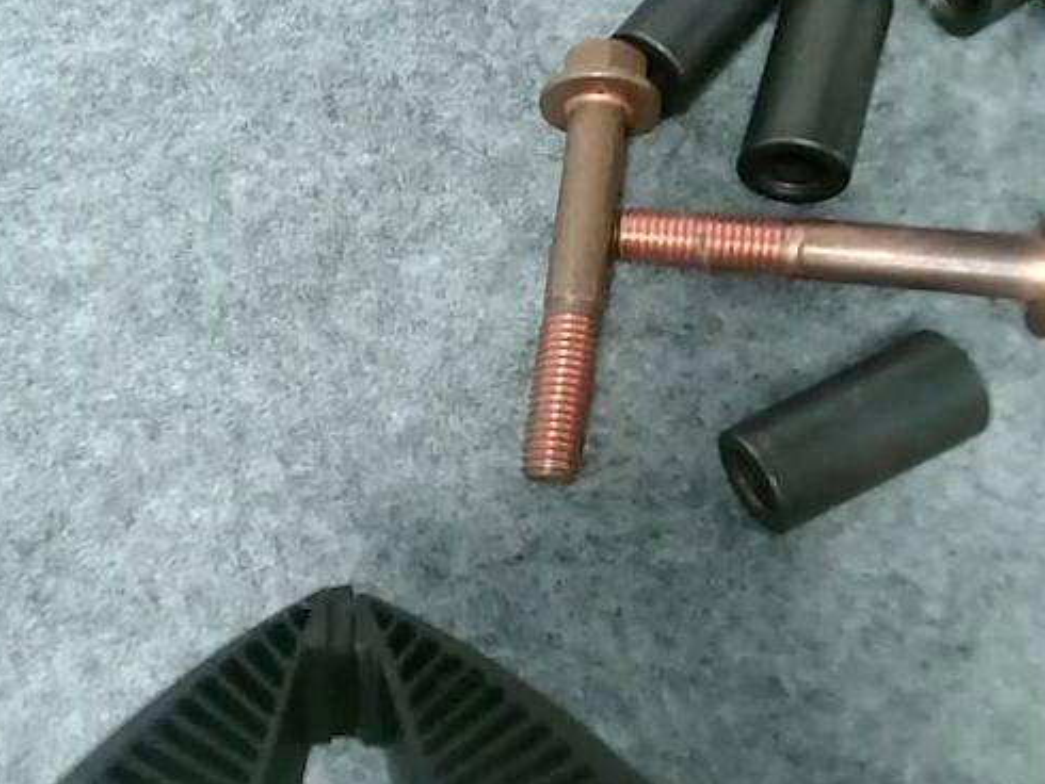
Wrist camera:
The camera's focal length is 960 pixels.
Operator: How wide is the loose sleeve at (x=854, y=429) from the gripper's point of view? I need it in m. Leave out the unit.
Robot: 0.017
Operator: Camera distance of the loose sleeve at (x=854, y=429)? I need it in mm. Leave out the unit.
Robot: 138
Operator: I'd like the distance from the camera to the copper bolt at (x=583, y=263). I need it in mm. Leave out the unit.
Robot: 159
